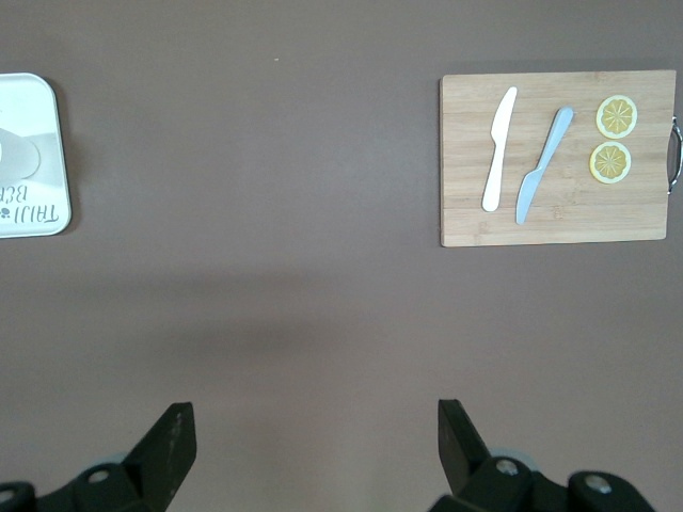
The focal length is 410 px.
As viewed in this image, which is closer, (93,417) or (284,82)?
(284,82)

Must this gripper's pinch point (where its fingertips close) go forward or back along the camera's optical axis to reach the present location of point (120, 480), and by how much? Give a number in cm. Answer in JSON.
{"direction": "back", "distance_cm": 6.2}

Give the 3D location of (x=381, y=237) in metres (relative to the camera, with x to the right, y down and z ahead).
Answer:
(0.055, -0.030, 0.605)

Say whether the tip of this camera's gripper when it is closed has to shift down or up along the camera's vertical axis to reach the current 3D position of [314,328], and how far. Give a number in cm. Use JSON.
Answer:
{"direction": "down", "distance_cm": 4.5}

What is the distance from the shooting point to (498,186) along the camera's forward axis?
591 mm

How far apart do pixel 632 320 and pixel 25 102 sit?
0.94 metres

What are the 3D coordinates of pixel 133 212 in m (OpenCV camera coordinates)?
(-0.303, -0.065, 0.592)

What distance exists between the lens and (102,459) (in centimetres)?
63.5

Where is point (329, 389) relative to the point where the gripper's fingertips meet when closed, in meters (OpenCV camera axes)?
(-0.012, 0.143, 0.467)

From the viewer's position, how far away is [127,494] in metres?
0.10

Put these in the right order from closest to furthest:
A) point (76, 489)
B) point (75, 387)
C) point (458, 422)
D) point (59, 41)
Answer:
point (76, 489) → point (458, 422) → point (59, 41) → point (75, 387)

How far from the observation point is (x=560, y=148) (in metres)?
0.59

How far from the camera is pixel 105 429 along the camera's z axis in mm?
630

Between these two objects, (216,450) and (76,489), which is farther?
(216,450)

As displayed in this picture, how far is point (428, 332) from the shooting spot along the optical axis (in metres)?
0.62

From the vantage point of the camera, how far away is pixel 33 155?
0.57 metres

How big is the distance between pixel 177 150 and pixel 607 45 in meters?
0.63

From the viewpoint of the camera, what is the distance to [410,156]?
1.945 ft

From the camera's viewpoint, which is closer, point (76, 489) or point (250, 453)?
point (76, 489)

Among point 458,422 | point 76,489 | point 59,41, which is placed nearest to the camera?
point 76,489

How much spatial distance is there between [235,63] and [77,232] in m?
0.33

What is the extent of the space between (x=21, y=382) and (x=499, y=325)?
0.73 meters

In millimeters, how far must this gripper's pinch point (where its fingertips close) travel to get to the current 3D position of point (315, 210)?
454

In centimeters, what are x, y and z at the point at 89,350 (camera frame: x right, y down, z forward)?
(-38.3, 13.9, 61.4)

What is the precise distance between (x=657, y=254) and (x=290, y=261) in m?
0.55

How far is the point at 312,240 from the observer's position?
23.76 inches

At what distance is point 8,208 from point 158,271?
227 millimetres
